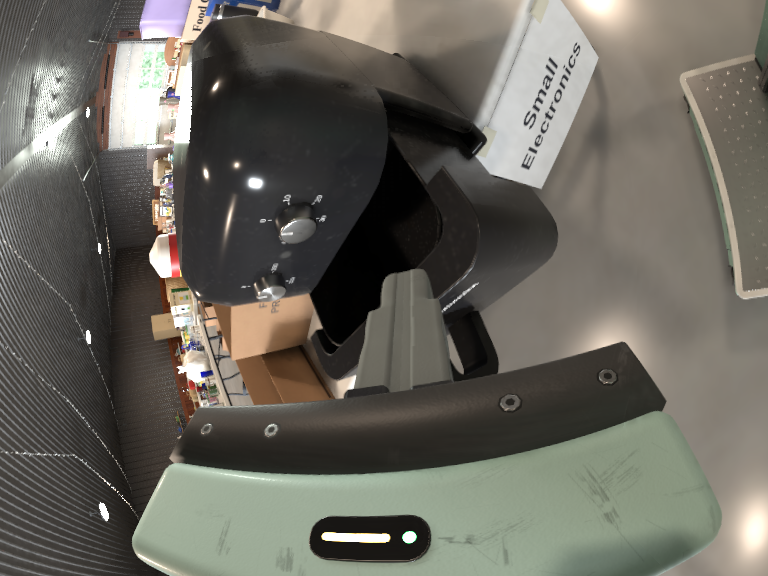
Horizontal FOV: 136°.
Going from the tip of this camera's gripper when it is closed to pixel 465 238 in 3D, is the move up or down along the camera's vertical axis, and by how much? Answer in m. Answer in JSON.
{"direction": "up", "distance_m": 0.031}

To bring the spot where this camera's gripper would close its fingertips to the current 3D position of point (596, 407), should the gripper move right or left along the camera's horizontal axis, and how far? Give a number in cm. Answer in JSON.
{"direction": "right", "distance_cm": 2.6}

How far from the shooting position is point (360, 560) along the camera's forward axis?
34mm

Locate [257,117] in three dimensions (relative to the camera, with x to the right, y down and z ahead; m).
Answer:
(-0.077, -0.104, 0.168)

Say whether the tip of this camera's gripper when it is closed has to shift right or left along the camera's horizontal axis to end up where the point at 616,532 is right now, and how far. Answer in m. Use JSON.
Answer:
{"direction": "right", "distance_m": 0.020}

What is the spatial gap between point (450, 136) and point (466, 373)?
252mm

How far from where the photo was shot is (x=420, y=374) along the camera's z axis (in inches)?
3.37

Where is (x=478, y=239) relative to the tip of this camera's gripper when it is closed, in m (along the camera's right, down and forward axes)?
(0.045, -0.030, 0.034)

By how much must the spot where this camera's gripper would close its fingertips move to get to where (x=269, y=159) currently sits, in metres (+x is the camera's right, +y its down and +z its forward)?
(-0.083, -0.081, 0.029)

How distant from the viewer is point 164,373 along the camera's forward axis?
946.9 centimetres

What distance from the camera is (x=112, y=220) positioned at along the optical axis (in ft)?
40.168

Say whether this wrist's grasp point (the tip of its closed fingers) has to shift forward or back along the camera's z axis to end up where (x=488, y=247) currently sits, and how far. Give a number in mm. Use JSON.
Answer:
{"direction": "forward", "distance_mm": 41}

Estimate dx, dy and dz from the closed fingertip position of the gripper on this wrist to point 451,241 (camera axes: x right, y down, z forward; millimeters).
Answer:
(31, -31, 50)

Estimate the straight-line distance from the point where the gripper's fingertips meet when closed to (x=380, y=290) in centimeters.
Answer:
30.0

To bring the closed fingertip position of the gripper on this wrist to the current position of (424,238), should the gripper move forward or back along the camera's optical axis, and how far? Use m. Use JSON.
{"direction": "forward", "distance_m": 0.250}

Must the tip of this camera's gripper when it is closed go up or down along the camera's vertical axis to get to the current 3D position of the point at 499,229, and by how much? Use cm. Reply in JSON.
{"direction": "up", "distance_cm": 3.9}

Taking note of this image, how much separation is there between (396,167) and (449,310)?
0.245 meters

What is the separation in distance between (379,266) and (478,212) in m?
0.295

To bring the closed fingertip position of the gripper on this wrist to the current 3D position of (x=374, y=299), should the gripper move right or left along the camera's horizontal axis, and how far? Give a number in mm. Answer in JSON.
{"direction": "left", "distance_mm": 25}

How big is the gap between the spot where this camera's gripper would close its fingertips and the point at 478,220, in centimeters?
6.9
